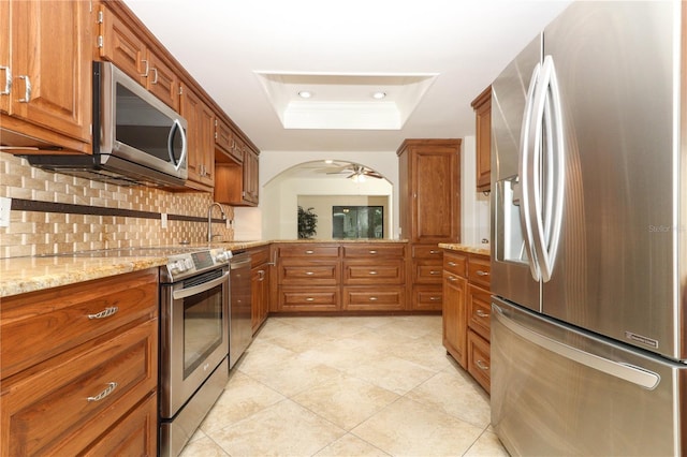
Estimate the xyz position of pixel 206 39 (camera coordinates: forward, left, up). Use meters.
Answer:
(1.90, 0.80, 1.10)

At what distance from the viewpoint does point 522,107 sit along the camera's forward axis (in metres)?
1.33

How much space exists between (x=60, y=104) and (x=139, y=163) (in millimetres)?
440

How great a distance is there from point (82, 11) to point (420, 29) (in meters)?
1.59

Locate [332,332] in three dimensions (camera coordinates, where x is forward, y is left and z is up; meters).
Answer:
(3.48, 0.12, -1.10)

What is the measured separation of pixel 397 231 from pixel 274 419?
3319mm

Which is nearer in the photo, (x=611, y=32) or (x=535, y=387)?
(x=611, y=32)

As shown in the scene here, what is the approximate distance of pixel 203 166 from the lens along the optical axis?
8.59 feet

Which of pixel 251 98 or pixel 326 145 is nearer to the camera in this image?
pixel 251 98

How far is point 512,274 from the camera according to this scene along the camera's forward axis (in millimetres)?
1438

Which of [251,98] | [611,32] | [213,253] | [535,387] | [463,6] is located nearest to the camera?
[611,32]

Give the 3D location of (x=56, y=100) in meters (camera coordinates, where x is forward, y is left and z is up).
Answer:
(1.24, 1.09, 0.49)

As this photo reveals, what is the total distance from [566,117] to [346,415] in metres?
1.81

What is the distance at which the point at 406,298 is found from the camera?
13.5 ft

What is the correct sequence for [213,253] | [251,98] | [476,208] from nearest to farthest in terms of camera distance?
1. [213,253]
2. [251,98]
3. [476,208]

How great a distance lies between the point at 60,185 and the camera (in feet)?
5.50

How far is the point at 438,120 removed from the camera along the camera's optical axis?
337cm

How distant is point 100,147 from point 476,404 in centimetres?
244

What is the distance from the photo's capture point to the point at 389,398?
82.1 inches

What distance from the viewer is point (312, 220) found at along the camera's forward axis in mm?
7266

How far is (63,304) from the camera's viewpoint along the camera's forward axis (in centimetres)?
94

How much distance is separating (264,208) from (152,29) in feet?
10.4

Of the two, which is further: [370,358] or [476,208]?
[476,208]
